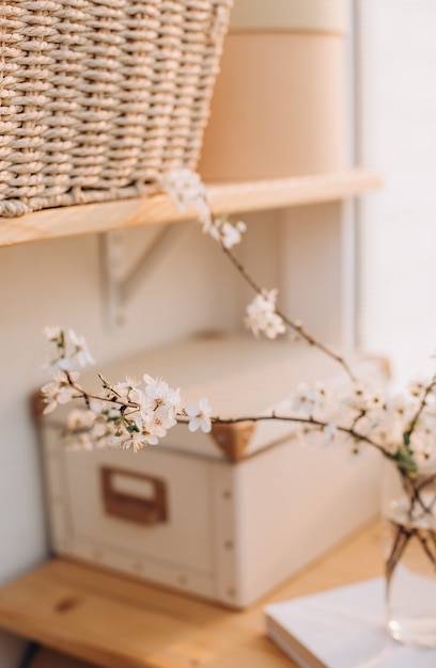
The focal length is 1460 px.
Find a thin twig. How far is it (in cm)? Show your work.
Position in the image: (286, 319)
Edge pixels: (221, 247), (355, 380)
Span in pixels = sqrt((355 - 221)^2 + (380 - 247)^2) = 189 px
True span: about 17.2 cm
Distance = focal length * true span / span in pixels = 1460 * 17.2 / 189 = 132.9 cm
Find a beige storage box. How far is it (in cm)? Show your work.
Position in the image: (211, 483)
Edge pixels: (50, 515), (368, 451)
Span in pixels = sqrt((368 - 50)^2 + (515 - 451)^2) = 324 px
True span: about 33.8 cm
Distance = focal length * true span / span in pixels = 1460 * 33.8 / 324 = 152.3 cm
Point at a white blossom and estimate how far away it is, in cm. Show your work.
Position in the image: (264, 315)
Edge pixels: (260, 293), (268, 337)
Span in pixels = sqrt((268 - 260)^2 + (337 - 293)^2) = 45 px
True span: about 4.1 cm
Distance = focal length * true span / span in pixels = 1460 * 4.1 / 45 = 133.0 cm
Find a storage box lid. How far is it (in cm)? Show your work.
Position in the image: (227, 386)
Edge pixels: (47, 418), (342, 380)
Span in pixels = sqrt((342 - 47)^2 + (418 - 380)^2) = 297 px
True span: about 32.2 cm
Distance = focal length * true span / span in pixels = 1460 * 32.2 / 297 = 158.3 cm
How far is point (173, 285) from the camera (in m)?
1.763
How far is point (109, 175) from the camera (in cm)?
130.9
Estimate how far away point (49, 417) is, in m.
1.564
